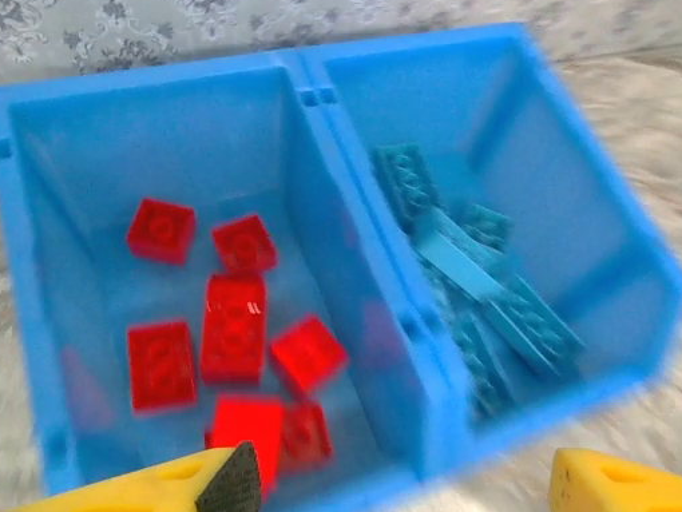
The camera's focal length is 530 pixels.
Operator: Give your best guess for how wide one of the red legos is. Use cm.
Robot: 3.2 centimetres.
Operator: Estimate the physical length of one of the red legos from the picture. Use cm.
Robot: 5.8 centimetres.
Operator: Distance of the red legos from the lens, in cm?
Robot: 28.2 centimetres.
